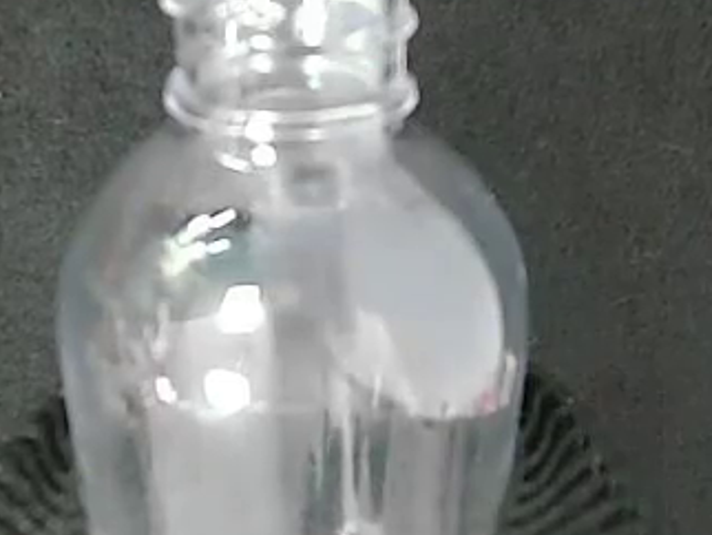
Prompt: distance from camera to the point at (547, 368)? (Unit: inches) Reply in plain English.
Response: Looking through the camera, the point at (547, 368) is about 8.1 inches away.

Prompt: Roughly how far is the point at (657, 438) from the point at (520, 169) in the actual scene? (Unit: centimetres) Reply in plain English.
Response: In the real scene, the point at (657, 438) and the point at (520, 169) are separated by 6.6 centimetres, point to point.

